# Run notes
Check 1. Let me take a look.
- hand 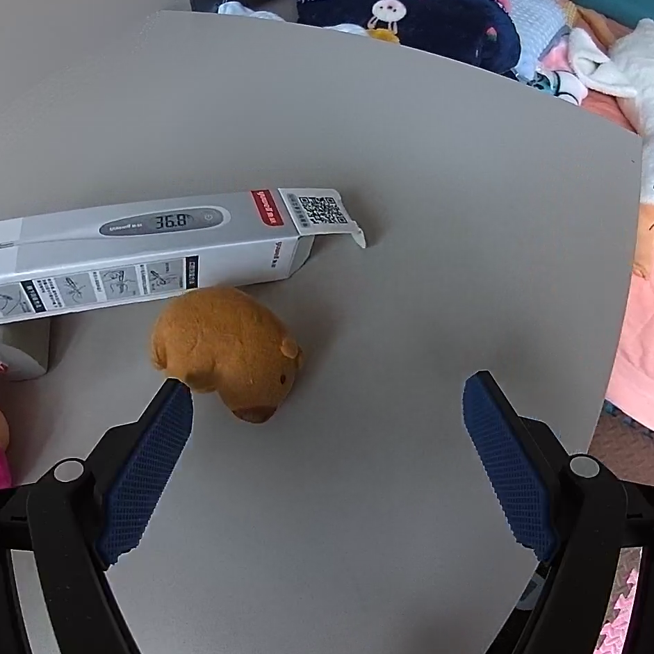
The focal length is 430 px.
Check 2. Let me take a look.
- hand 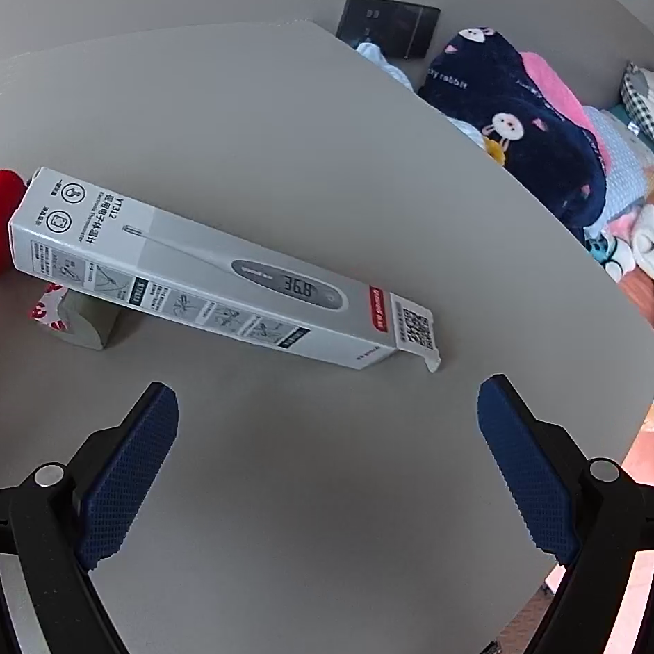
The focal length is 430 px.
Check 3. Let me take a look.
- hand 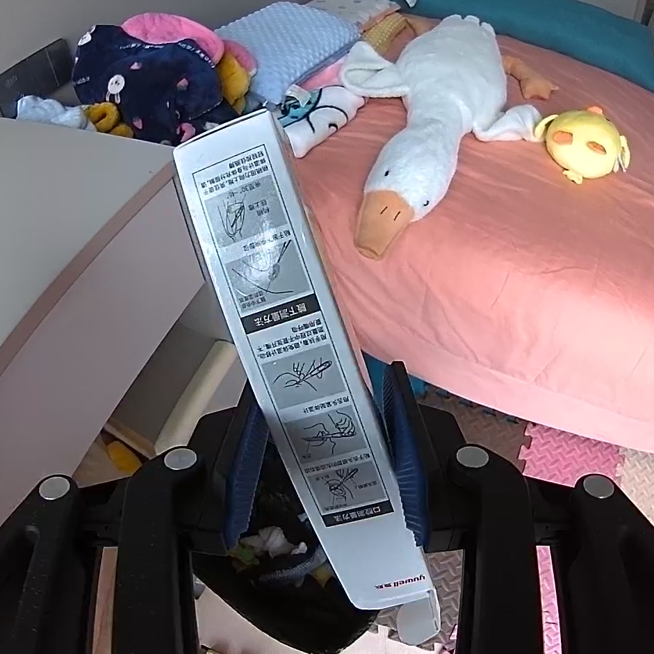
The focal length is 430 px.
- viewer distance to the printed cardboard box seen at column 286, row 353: 9.6 centimeters
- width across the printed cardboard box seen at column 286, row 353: 2.6 centimeters
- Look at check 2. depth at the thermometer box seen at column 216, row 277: 13.2 centimeters
